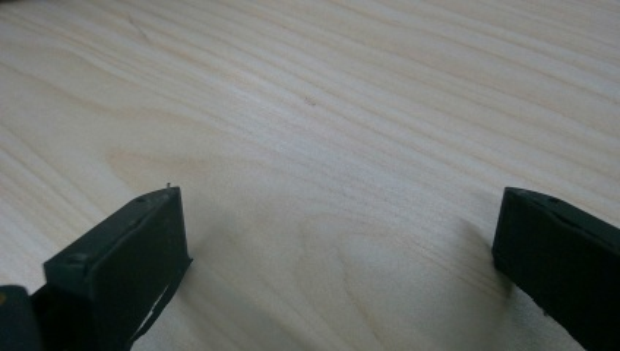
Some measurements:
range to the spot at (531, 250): 72 millimeters
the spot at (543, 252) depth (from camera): 68 millimeters
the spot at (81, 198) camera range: 107 millimeters
